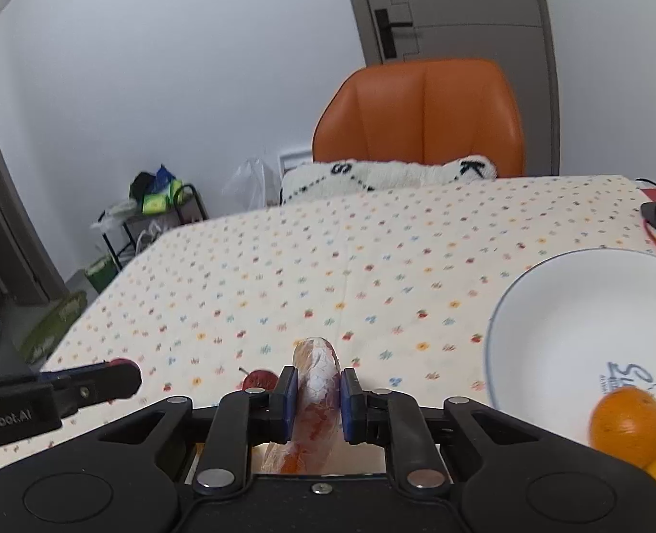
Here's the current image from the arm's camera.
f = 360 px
pixel (379, 324)/pixel (54, 264) farther from lens: Pixel (54, 264).
pixel (323, 116) z distance from camera: 77.4 cm.
distance camera to pixel (233, 363): 24.8 cm.
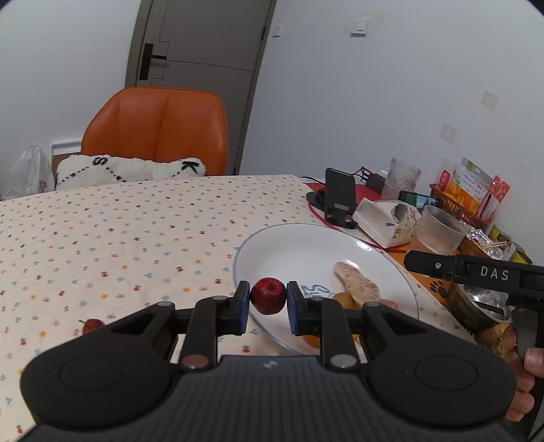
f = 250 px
pixel (338, 63)/pixel (157, 150) farther from lens: Pixel (338, 63).
pixel (257, 181) z distance from camera: 52.8 cm.
distance camera to pixel (456, 89): 56.7 cm.
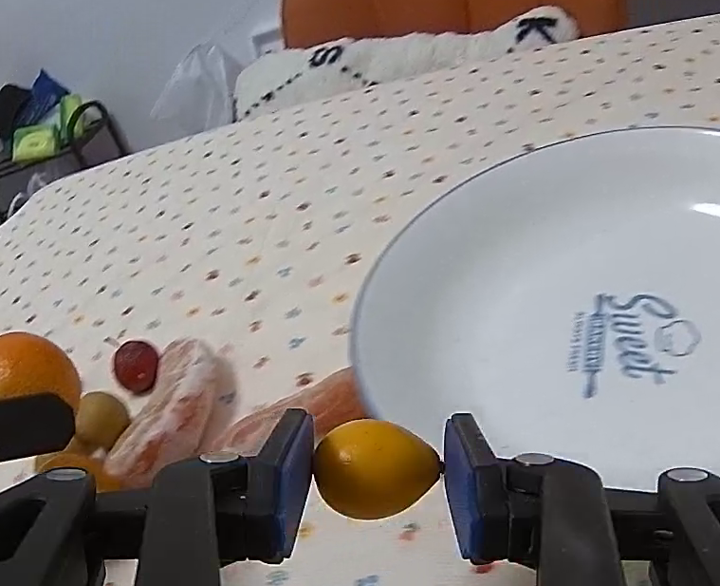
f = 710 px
pixel (174, 397)/pixel (249, 170) farther from lens: Pixel (249, 170).
pixel (105, 29) z distance from camera: 178.7 cm.
distance camera to pixel (273, 97): 85.2 cm.
